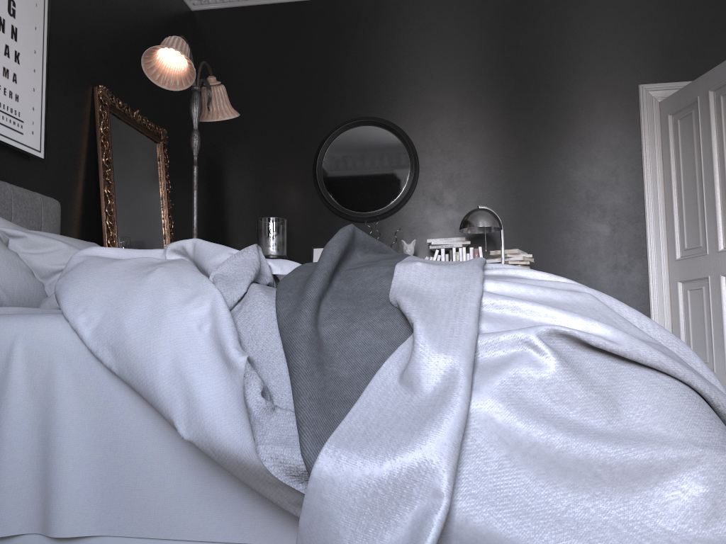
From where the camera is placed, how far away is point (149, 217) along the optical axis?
469 cm

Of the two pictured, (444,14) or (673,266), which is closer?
(673,266)

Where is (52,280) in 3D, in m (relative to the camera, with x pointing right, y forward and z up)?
(-1.32, 2.66, 0.02)

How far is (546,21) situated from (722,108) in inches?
65.1

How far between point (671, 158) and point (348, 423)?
4.72 meters

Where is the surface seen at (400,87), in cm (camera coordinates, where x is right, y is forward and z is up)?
(32, 546, 171)

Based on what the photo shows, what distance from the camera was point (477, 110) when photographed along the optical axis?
17.5 ft

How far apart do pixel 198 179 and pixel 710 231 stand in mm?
4173

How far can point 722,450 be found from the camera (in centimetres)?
115

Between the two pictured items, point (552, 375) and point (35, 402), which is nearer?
point (552, 375)

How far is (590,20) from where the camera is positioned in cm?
527

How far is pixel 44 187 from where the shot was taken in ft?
11.9

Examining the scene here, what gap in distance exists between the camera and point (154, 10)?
5046mm

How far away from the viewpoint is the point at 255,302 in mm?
1496

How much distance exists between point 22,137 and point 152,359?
8.45 feet

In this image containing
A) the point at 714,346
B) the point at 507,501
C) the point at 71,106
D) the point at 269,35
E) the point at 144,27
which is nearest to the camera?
the point at 507,501

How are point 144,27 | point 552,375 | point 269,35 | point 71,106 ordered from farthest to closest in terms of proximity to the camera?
point 269,35
point 144,27
point 71,106
point 552,375

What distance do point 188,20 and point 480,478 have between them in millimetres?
5651

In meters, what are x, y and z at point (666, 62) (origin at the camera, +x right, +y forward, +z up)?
(2.49, 5.16, 1.82)

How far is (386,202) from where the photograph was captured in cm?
537

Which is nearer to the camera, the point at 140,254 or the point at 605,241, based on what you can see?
the point at 140,254

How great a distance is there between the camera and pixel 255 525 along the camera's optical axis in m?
1.45

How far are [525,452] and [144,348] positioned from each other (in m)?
0.85
